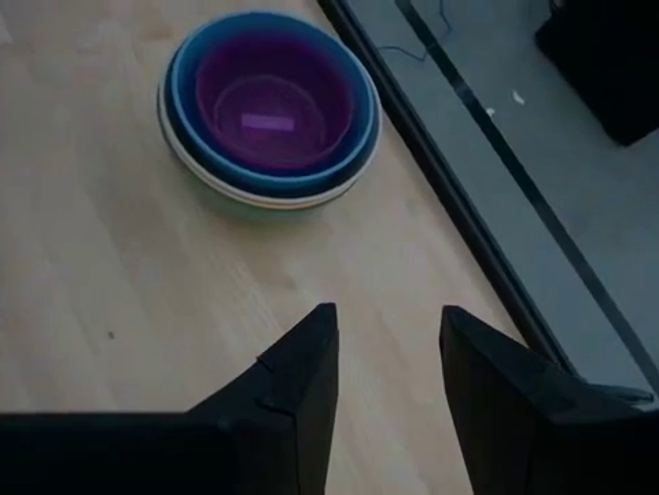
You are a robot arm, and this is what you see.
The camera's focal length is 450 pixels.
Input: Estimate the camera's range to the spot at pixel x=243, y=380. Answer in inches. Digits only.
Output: 2.7
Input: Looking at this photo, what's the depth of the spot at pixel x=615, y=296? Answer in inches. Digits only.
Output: 58.8
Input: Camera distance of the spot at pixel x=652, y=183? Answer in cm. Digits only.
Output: 177.3
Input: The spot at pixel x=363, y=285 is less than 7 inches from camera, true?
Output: No.
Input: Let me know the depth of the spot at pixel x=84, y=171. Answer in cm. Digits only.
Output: 36.3
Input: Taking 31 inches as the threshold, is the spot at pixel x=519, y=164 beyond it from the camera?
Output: Yes.
